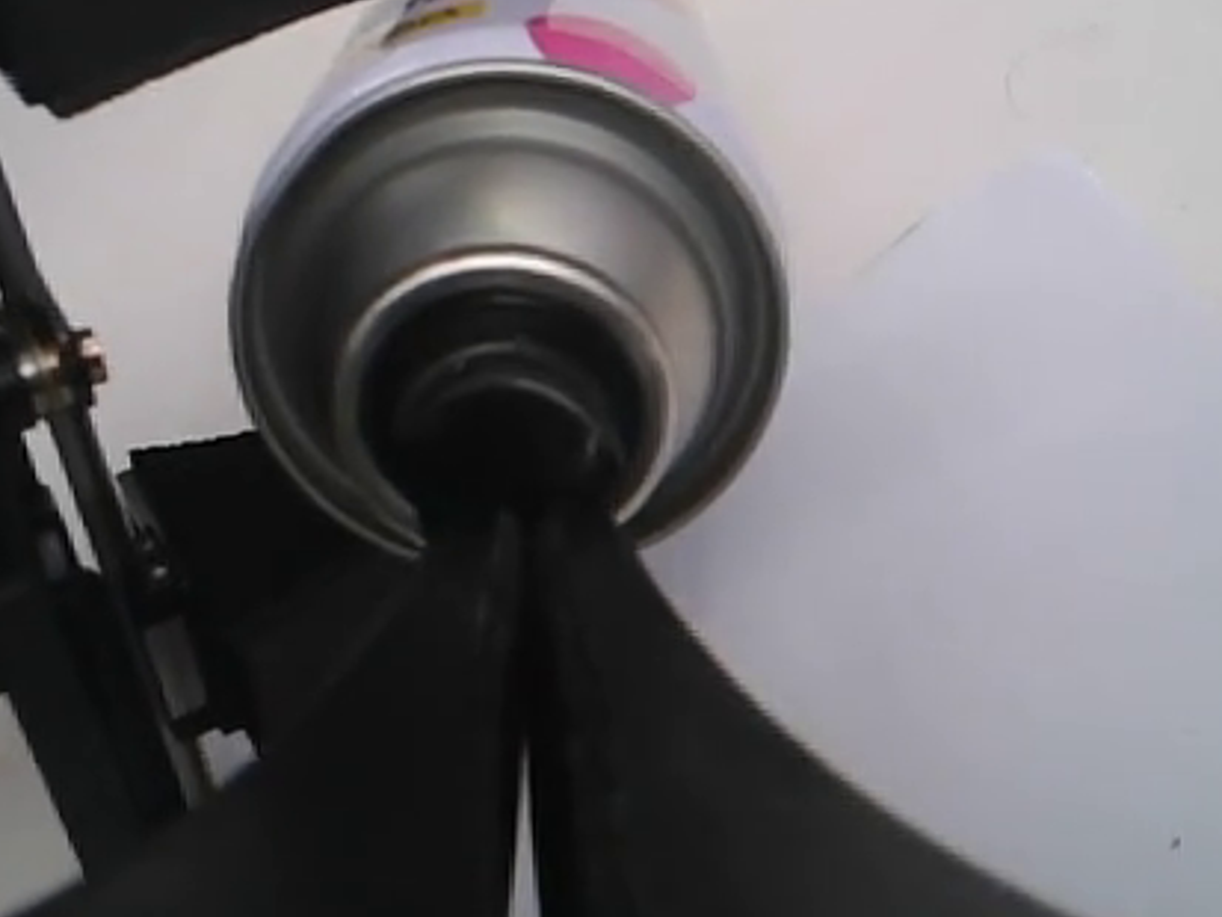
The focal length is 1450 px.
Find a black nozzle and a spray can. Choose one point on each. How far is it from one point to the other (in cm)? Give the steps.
Black nozzle: pixel (507, 403), depth: about 13.0 cm
Spray can: pixel (539, 193), depth: about 13.9 cm
Difference in the image plane: about 2.0 cm
Depth difference = 13.9 - 13.0 = 0.9 cm
Total distance = sqrt(difference in the image plane^2 + depth difference^2) = sqrt(2.0^2 + 0.9^2) = 2.2 cm
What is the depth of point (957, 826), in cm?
22.9
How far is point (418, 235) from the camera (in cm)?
13.9
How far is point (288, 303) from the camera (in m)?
0.146
